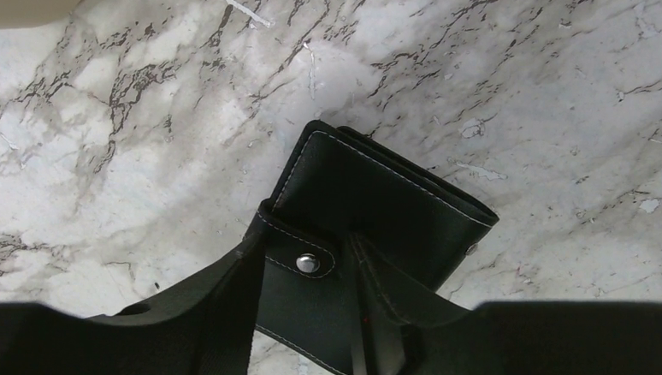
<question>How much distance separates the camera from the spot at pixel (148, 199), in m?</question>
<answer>About 0.171 m.</answer>
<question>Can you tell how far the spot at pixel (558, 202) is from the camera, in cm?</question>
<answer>I'd say 14.5 cm.</answer>
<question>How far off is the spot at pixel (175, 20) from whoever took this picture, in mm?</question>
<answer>Roughly 137 mm from the viewpoint.</answer>
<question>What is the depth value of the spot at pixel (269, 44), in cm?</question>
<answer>13.6 cm or so.</answer>
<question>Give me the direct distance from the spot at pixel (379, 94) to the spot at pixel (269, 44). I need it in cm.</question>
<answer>Somewhere around 4.4 cm.</answer>
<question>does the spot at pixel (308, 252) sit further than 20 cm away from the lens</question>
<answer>No.</answer>
